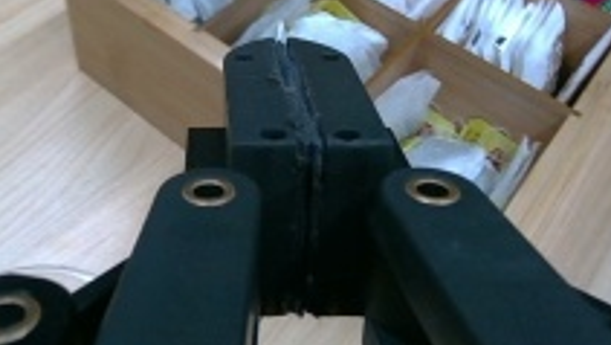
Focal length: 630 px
I want the one farther from the camera, the point at (372, 259) or the point at (325, 68).
A: the point at (372, 259)
B: the point at (325, 68)
B
Depth-wise, the point at (458, 279) or the point at (123, 126): which comes first?
A: the point at (458, 279)
B: the point at (123, 126)
A
The point at (282, 1) — depth?
A: 0.285 metres
B: 0.469 metres
C: 0.173 metres
D: 0.773 metres
A
I need to know: is the point at (169, 47) over 0.1 metres from the camera?
A: Yes
B: No
A
How far does the camera sit from the point at (577, 198)?
A: 0.331 metres
B: 0.569 metres
A
For the log: distance between the point at (458, 279) and the point at (282, 1)?
A: 0.568 metres
B: 0.368 metres
C: 0.878 metres
D: 0.238 metres
D
